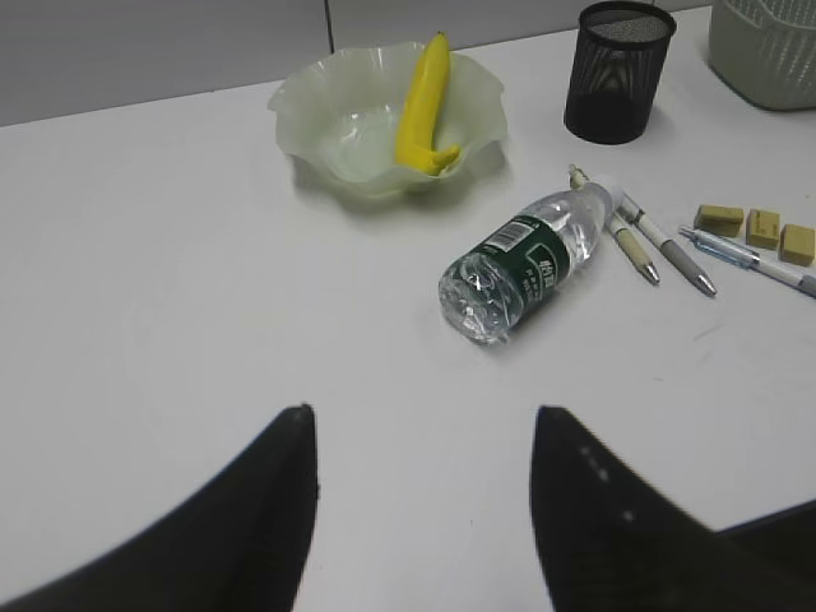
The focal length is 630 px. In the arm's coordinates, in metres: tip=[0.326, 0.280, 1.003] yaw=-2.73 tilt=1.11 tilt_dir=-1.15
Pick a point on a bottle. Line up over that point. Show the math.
Bottle: pixel (505, 277)
Spot straight below the gripper: below the picture
Offset right in the picture: about 0.057 m
Offset up in the picture: about 0.224 m
Picture right, in the arm's axes = (cos(yaw), sin(yaw)) = (cos(-2.73), sin(-2.73)) = (-0.916, -0.400)
Picture up, in the arm's axes = (-sin(yaw), cos(yaw)) = (0.400, -0.916)
Move = offset right * picture right + offset up * picture up = 0.057 * (-0.916, -0.400) + 0.224 * (0.400, -0.916) = (0.037, -0.228) m
Target = tip + move = (0.326, 0.280) + (0.037, -0.228) = (0.363, 0.052) m
Length of the move = sqrt(0.037^2 + (-0.228)^2) = 0.231 m
Lined up to begin with (within 0.02 m)? 0.231 >= 0.02, so no
